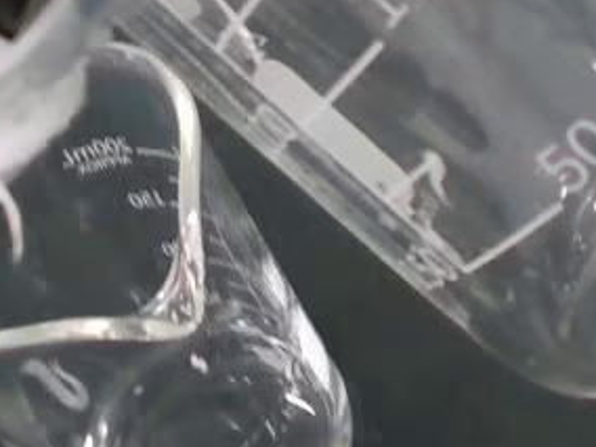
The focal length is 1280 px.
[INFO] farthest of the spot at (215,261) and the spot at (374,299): the spot at (374,299)
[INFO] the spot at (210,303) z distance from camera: 225 mm
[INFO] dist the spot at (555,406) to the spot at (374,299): 53 mm
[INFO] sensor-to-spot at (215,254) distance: 222 mm
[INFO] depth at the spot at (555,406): 275 mm
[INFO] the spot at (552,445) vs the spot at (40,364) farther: the spot at (552,445)
